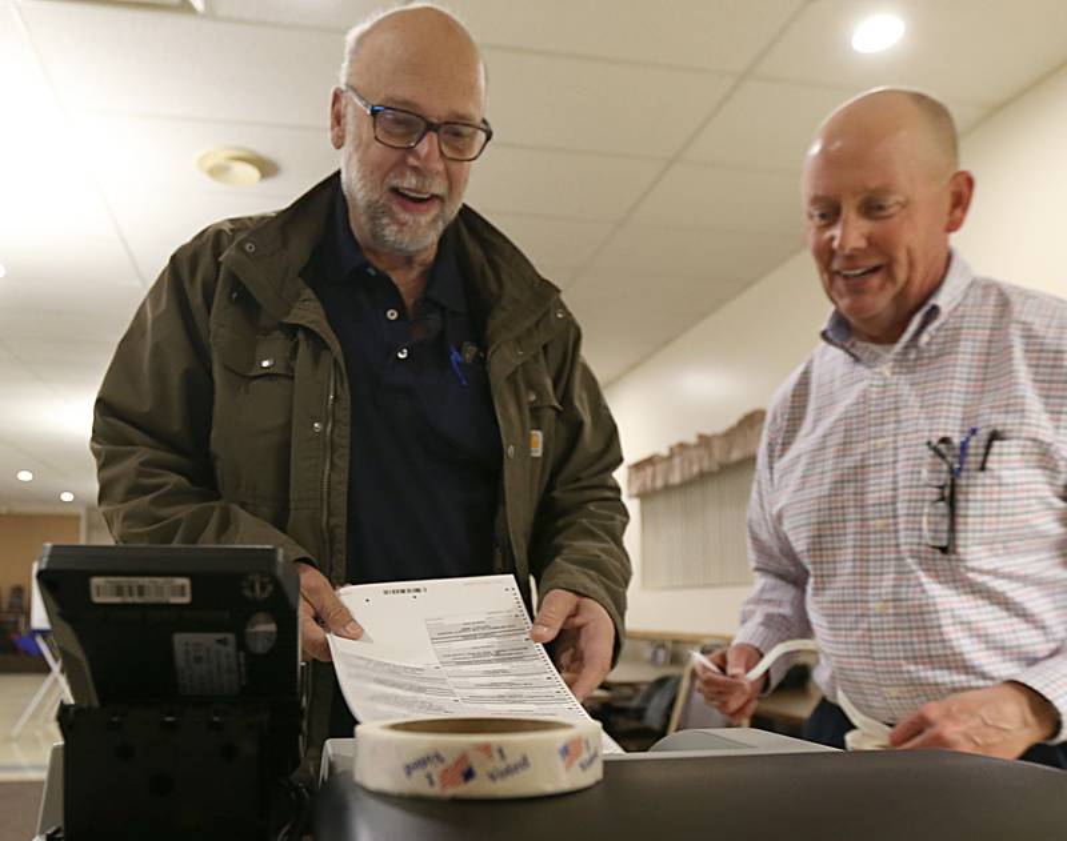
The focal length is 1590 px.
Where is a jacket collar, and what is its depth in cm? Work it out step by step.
Position in the image: (471, 252)
Edges: (234, 244), (556, 295)
Size in the image = √((556 − 234)² + (295 − 244)²) = 326 px
True size ≈ 33.5 cm
Depth = focal length × true size ÷ size in the image = 1590 × 33.5 ÷ 326 = 163.4 cm
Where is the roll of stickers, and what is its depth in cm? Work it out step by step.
Position in the image: (478, 756)
Edges: (355, 761), (600, 759)
Size in the image = √((600 − 355)² + (761 − 759)²) = 245 px
True size ≈ 15.0 cm
Depth = focal length × true size ÷ size in the image = 1590 × 15.0 ÷ 245 = 97.3 cm
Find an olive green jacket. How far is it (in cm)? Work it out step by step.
Position in the image: (288, 397)
Edges: (108, 373), (620, 457)
Size in the image = √((620 − 108)² + (457 − 373)²) = 519 px
True size ≈ 49.9 cm
Depth = focal length × true size ÷ size in the image = 1590 × 49.9 ÷ 519 = 152.9 cm
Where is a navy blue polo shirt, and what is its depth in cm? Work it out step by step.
Position in the image: (411, 415)
Edges: (339, 188), (438, 577)
Size in the image = √((438 − 339)² + (577 − 188)²) = 401 px
True size ≈ 40.4 cm
Depth = focal length × true size ÷ size in the image = 1590 × 40.4 ÷ 401 = 160.2 cm
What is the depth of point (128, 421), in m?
1.502
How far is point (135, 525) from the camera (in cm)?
143.1
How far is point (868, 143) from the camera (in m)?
1.887
